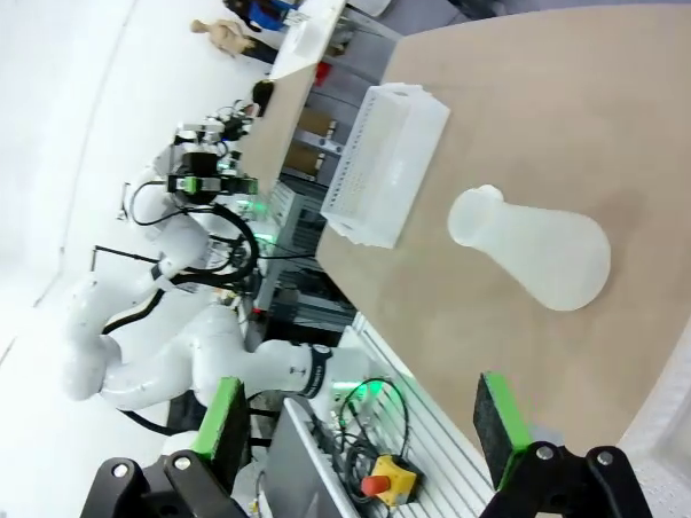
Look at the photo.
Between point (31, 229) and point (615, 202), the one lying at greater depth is point (31, 229).
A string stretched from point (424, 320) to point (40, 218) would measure 4.42 meters.
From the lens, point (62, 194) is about 3.52 meters away.
